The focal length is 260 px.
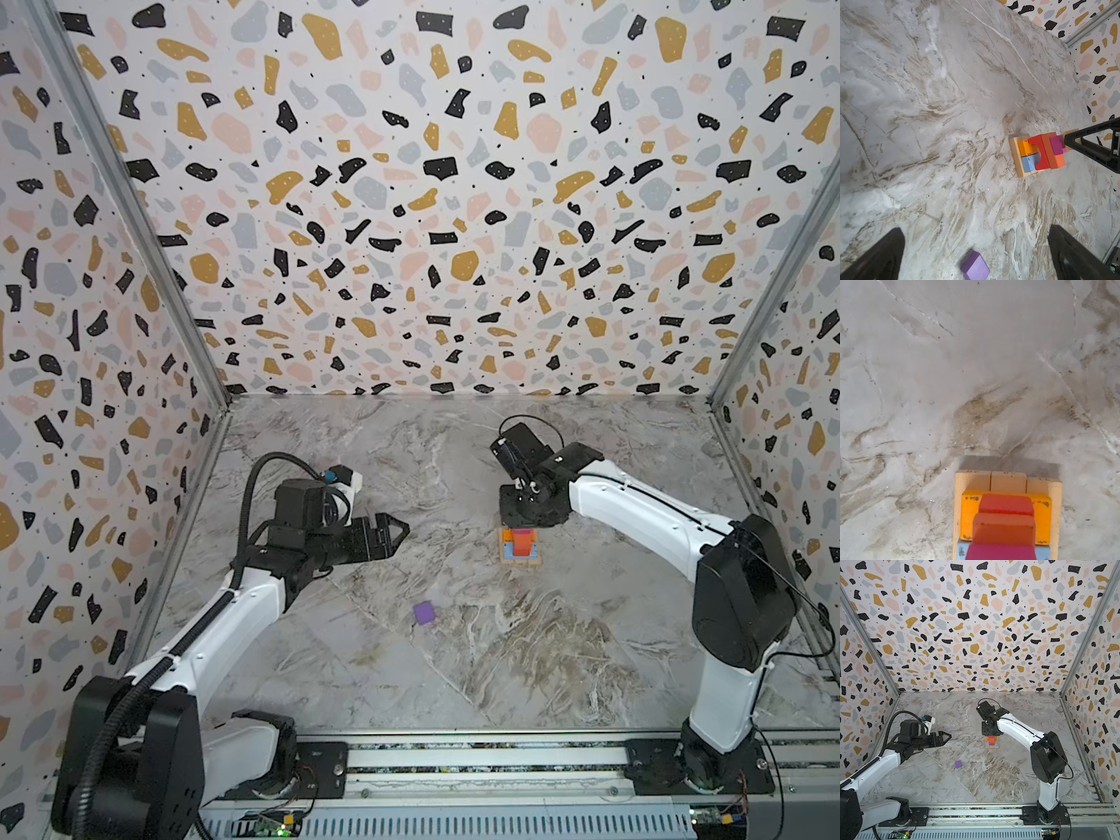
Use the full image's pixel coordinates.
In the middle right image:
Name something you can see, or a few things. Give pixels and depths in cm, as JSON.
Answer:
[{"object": "orange-red block", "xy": [1004, 534], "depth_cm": 11.1}]

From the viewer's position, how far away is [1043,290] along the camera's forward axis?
0.627 feet

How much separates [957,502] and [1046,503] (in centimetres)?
6.1

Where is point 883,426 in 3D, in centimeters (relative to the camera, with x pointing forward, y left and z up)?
(19.8, 7.1, -0.5)

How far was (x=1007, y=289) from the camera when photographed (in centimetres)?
19.3

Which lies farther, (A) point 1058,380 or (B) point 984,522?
(A) point 1058,380

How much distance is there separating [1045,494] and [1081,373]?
3.34 inches

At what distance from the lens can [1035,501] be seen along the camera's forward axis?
0.516 feet

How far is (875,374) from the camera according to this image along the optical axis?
201 millimetres

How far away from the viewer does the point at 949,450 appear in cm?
19.3

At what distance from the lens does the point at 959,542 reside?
160 millimetres

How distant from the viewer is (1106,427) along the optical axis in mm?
183

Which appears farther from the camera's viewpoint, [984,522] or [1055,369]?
[1055,369]

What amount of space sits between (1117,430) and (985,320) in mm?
120

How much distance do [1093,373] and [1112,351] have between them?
19mm

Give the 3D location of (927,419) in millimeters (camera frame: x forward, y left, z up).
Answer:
(195, 38, -1)

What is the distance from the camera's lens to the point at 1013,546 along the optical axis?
0.351ft
